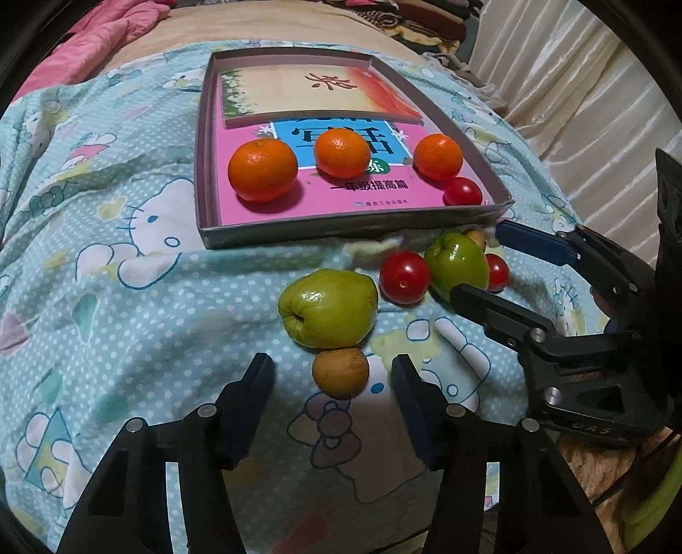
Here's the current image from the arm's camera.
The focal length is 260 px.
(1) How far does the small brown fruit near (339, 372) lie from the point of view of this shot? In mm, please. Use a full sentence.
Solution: From the viewpoint of this photo, the small brown fruit near (339, 372) is 116mm away.
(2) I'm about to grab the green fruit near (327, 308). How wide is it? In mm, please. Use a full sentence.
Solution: The estimated width of the green fruit near (327, 308) is 46mm.
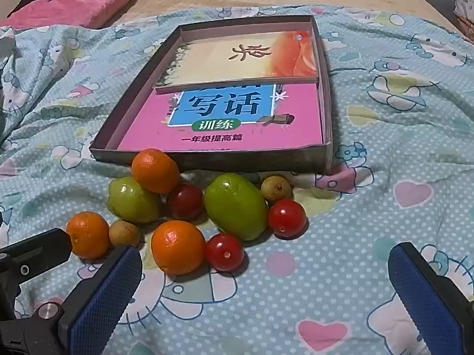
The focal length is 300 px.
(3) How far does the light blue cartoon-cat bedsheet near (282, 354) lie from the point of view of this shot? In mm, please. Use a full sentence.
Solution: From the viewpoint of this photo, the light blue cartoon-cat bedsheet near (282, 354) is 157mm away.
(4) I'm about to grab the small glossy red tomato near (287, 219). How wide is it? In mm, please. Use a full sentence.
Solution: The estimated width of the small glossy red tomato near (287, 219) is 27mm.
